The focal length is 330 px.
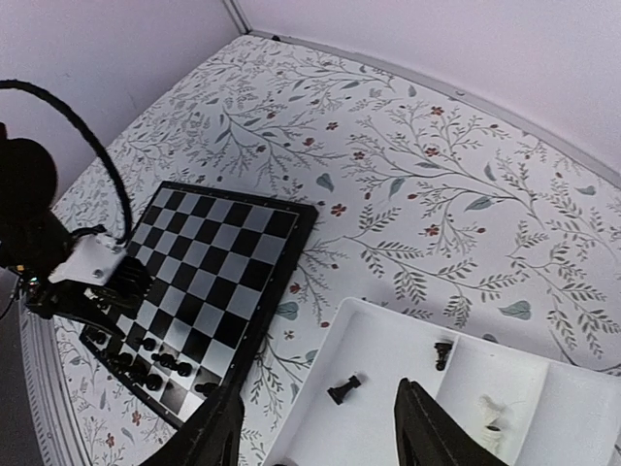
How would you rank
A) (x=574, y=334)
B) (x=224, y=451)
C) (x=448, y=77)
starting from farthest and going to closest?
1. (x=448, y=77)
2. (x=574, y=334)
3. (x=224, y=451)

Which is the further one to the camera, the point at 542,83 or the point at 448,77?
the point at 448,77

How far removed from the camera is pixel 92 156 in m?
0.728

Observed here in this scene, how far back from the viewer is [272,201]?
15.18 inches

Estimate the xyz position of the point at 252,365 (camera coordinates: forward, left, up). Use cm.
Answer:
(30.9, 5.9, -13.5)

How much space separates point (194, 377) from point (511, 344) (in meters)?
0.306

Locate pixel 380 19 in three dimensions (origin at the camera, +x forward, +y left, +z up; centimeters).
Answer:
(43.7, -10.8, 32.9)

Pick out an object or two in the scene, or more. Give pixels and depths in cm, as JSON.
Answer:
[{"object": "tray", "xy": [388, 350], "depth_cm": 27.4}]

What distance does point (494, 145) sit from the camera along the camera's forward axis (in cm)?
34.2

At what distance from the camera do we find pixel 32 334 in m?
0.458

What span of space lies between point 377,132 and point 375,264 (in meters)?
0.184

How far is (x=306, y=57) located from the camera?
1.865ft

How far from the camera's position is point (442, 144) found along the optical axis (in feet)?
1.206

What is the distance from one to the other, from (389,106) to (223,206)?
261 millimetres

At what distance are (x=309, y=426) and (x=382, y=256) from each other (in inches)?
7.00

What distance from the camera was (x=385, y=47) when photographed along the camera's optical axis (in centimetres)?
48.1

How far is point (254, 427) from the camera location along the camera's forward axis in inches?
10.86

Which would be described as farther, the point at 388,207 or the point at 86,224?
the point at 86,224
